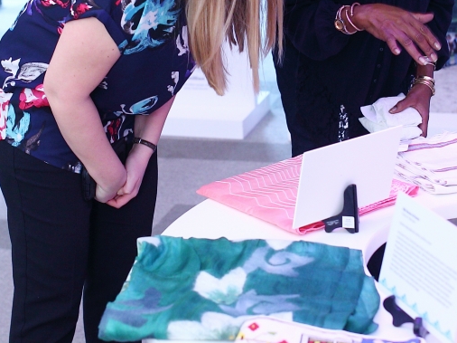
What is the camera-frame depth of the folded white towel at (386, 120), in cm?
217.6
